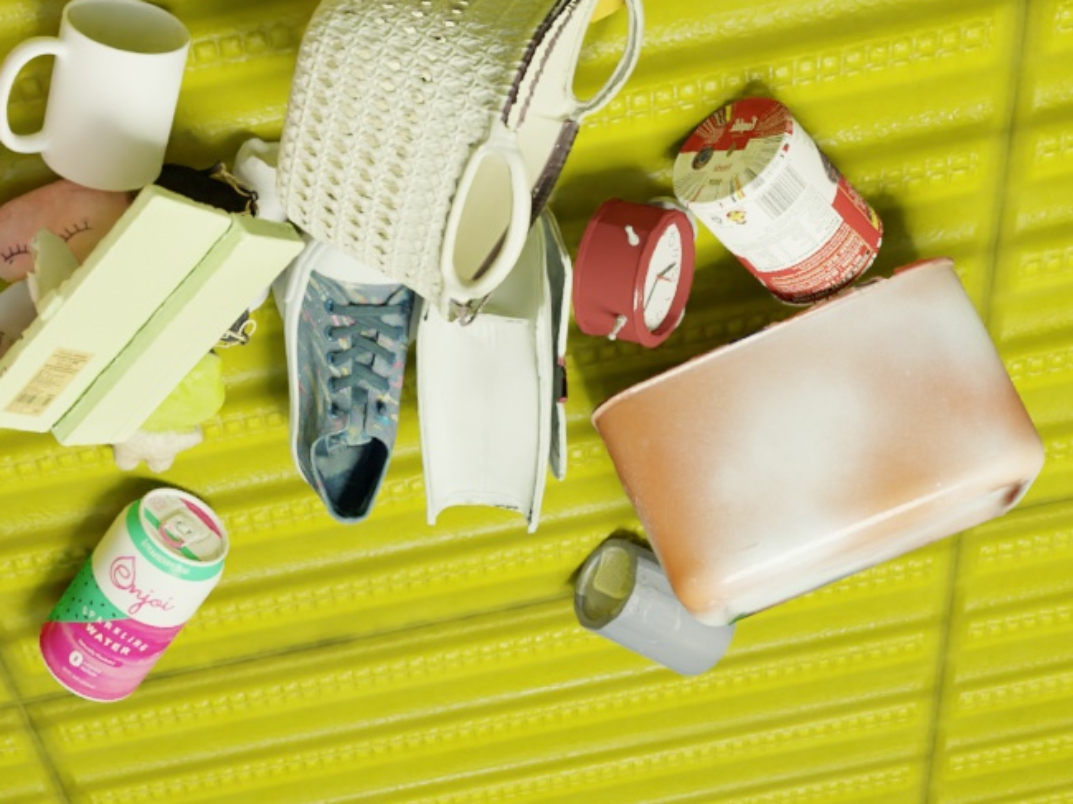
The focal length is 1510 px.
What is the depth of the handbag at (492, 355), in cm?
101.2
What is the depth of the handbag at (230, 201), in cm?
95.5
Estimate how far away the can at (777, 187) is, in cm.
98.8
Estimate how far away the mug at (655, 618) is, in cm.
121.9
